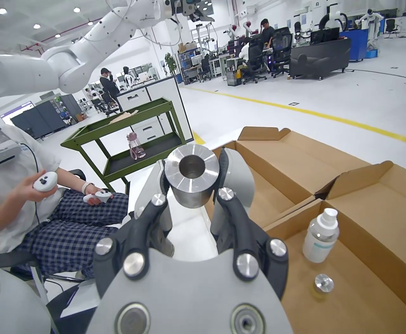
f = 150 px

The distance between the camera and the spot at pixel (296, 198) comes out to 0.345 meters.
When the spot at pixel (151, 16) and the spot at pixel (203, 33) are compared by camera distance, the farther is the spot at pixel (203, 33).
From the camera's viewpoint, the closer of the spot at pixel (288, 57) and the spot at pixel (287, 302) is the spot at pixel (287, 302).
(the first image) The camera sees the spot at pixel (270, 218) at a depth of 0.351 meters.
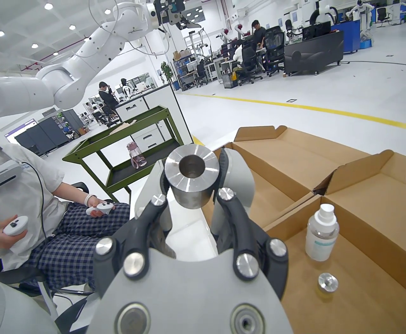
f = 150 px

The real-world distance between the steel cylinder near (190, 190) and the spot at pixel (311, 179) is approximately 0.332 meters.
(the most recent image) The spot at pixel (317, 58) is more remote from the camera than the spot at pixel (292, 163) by 2.344 meters.
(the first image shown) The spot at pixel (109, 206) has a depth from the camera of 0.708 meters.
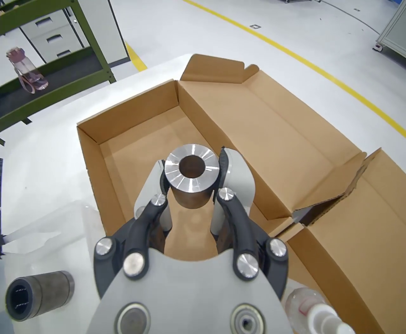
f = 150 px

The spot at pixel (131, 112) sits 0.315 meters from the camera.
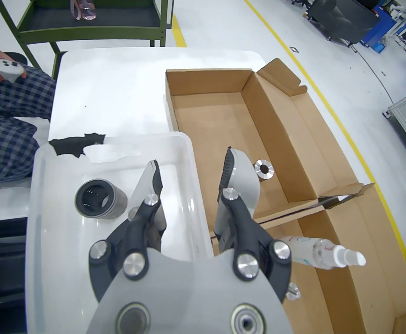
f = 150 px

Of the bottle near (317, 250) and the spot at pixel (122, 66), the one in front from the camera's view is the bottle near (317, 250).
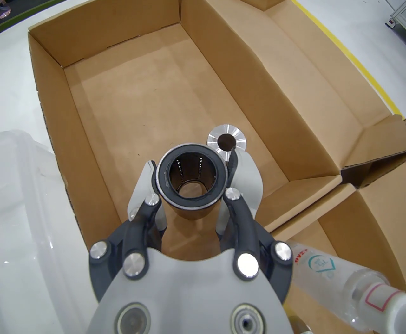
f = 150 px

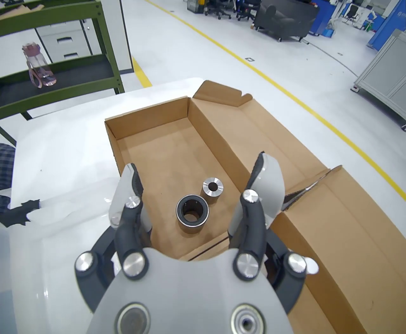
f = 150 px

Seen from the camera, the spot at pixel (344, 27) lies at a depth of 4.572 meters.
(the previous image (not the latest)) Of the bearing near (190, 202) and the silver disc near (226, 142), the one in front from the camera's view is the bearing.
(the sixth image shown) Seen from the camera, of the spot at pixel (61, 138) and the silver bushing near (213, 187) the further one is the spot at pixel (61, 138).
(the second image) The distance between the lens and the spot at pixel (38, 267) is 0.516 meters.
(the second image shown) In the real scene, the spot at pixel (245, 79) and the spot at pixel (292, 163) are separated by 4.706 meters, point to point.
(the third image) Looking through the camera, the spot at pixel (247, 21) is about 1.944 meters away.
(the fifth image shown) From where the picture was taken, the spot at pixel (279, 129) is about 0.166 meters away.
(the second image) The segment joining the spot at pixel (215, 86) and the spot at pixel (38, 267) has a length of 6.033 meters.
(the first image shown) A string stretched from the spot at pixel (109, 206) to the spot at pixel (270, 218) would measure 0.687 meters.
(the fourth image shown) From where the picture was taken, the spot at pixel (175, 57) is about 0.429 meters away.
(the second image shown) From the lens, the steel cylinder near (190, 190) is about 0.102 meters away.
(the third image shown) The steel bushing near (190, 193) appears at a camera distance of 0.102 meters.
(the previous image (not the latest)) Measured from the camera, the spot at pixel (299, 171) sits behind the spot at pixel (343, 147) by 0.027 meters.
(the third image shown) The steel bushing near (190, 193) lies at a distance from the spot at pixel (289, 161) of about 0.206 meters.
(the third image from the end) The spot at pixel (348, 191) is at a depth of 0.274 meters.
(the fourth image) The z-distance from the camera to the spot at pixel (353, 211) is 0.314 meters.
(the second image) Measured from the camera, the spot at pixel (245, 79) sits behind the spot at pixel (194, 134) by 1.681 meters.
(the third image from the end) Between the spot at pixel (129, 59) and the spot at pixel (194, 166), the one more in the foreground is the spot at pixel (194, 166).
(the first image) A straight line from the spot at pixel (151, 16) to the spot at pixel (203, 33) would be 6.827 meters long.
